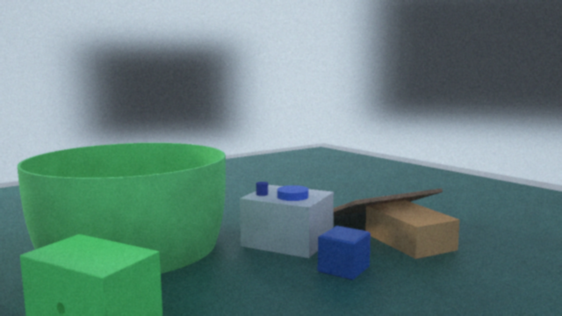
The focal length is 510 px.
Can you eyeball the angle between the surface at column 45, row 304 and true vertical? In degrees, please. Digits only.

0

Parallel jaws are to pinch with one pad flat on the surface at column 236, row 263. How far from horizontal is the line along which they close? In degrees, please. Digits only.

90

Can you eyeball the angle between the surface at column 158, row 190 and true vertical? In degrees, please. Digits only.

1

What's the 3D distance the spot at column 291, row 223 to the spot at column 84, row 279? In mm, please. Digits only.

195

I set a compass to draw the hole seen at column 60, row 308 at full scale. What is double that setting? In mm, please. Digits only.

7

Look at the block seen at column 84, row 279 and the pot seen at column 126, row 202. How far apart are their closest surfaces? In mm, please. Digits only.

30

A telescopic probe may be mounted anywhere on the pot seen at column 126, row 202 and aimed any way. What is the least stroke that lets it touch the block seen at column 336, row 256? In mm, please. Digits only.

92

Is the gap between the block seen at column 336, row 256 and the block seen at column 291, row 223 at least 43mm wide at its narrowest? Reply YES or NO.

NO

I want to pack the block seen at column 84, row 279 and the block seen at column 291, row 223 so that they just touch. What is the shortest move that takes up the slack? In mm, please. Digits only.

147

